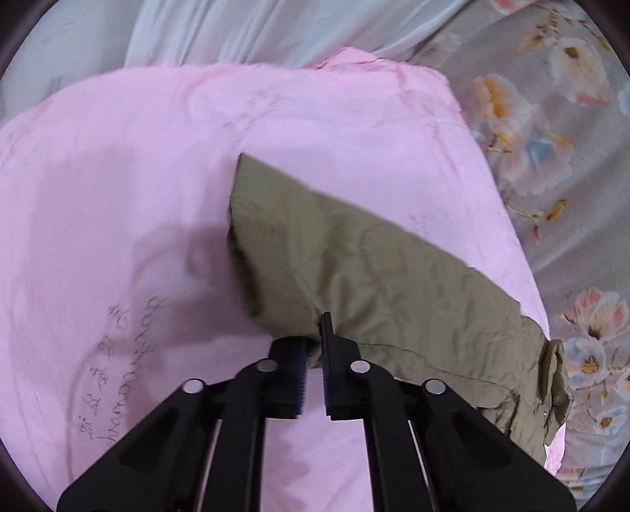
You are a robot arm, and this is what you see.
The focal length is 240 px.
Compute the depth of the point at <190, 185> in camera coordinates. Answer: 0.149 m
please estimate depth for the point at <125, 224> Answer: 0.118 m
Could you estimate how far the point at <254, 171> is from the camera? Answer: 0.171 m
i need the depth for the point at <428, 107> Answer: 0.303 m
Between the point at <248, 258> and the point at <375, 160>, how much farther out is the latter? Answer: 0.111 m
